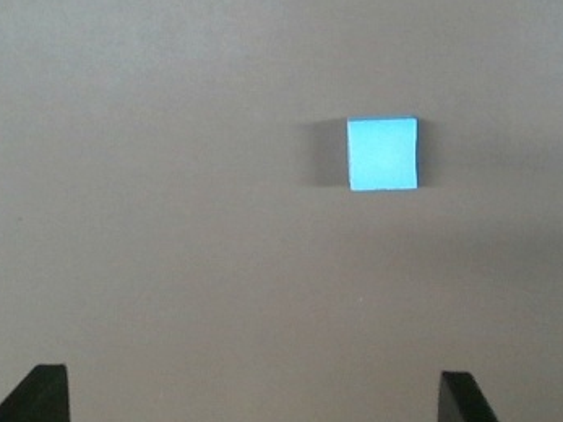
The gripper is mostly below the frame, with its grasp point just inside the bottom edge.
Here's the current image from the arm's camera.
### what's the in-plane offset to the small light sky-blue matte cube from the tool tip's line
3.4 inches to the right; 1.9 inches up

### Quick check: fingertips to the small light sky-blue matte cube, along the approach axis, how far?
about 15.4 inches

